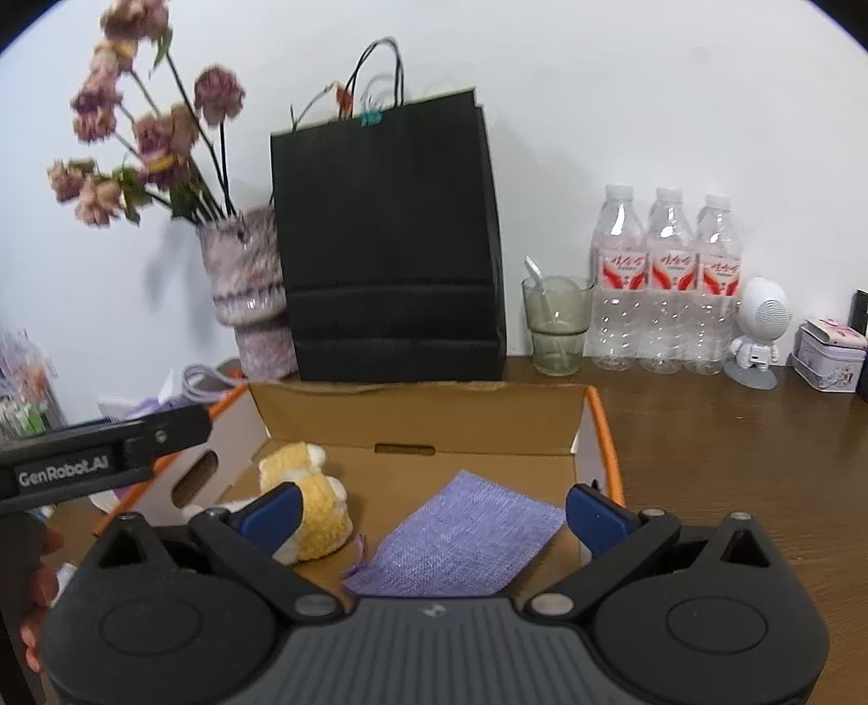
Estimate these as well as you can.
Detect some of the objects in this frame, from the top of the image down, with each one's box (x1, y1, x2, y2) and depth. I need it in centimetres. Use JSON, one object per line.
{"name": "dried pink flower", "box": [194, 65, 246, 127], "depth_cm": 29.1}
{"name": "black paper bag", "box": [271, 91, 506, 382], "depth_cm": 40.1}
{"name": "dried pink flower", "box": [133, 104, 198, 162], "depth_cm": 29.2}
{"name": "dried pink flower", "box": [138, 155, 193, 191], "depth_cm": 33.0}
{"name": "clear plastic bottle", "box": [589, 185, 647, 371], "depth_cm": 40.4}
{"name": "clear plastic bottle", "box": [638, 188, 696, 374], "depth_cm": 39.4}
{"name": "clear plastic bottle", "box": [685, 195, 742, 375], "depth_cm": 36.4}
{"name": "marbled flower vase", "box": [197, 206, 297, 381], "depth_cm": 45.3}
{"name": "white robot figurine", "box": [726, 277, 792, 388], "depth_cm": 36.1}
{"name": "cardboard box", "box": [116, 383, 623, 604], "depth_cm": 37.8}
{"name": "purple fabric pouch", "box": [344, 471, 565, 598], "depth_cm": 26.6}

